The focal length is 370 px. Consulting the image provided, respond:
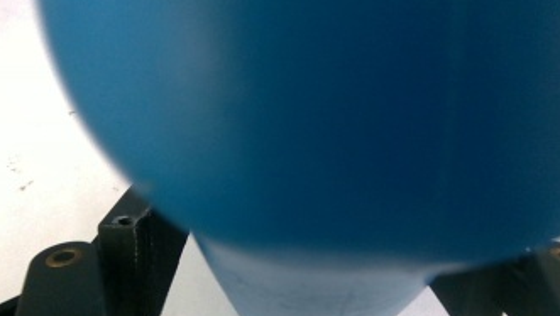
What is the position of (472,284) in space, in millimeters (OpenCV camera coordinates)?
(39, 26, 76)

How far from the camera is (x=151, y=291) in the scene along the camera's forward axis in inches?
3.02

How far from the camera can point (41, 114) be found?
21.6cm

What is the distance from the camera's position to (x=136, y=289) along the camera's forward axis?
73 millimetres

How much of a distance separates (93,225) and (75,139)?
0.06m

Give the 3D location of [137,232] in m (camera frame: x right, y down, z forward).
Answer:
(-0.029, 0.015, 0.073)

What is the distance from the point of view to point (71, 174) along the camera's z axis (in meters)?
0.20

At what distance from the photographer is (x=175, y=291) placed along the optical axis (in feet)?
0.54

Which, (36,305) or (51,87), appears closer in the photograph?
(36,305)

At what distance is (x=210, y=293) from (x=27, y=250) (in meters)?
0.10

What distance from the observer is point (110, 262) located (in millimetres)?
73

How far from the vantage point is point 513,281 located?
0.234 feet

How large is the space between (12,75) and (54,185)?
0.320 ft

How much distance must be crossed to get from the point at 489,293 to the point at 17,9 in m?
0.34

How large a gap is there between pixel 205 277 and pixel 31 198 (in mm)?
107

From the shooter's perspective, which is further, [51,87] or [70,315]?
[51,87]

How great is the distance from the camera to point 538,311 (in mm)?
63

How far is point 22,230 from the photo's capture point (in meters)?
0.18

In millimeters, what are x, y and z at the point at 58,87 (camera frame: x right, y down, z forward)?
(-142, -45, 226)
